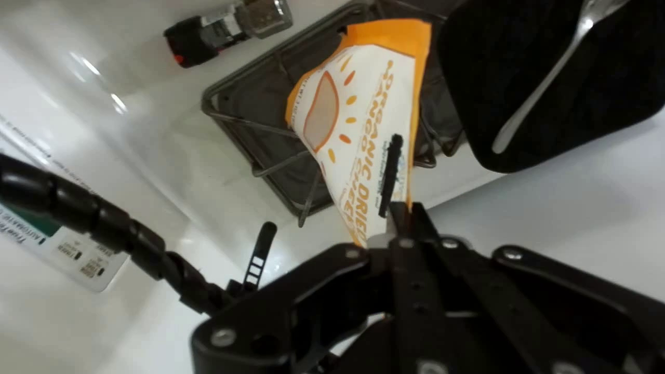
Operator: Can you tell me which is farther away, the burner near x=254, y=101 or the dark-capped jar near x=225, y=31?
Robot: The burner sits farther back.
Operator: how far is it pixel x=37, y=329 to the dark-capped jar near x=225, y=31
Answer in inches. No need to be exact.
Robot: Best guess: 11 inches.
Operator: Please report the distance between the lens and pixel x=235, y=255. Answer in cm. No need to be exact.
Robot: Looks like 52 centimetres.
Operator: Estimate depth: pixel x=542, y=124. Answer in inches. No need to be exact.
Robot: Pixel x=542, y=124 sits about 13 inches away.
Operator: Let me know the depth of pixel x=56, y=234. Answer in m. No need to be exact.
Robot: It's roughly 0.27 metres from the lens.
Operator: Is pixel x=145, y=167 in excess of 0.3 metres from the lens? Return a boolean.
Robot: True
